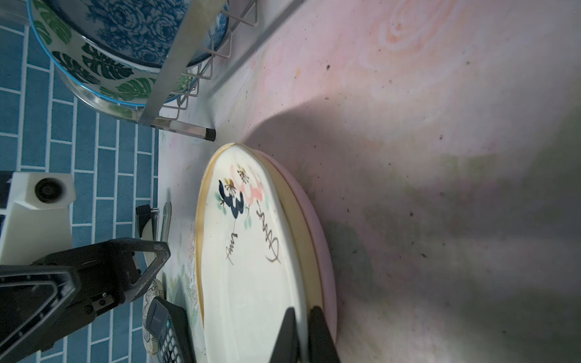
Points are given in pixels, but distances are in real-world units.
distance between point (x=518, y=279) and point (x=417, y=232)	4 cm
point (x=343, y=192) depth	14 cm
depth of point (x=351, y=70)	14 cm
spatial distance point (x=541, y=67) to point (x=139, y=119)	30 cm
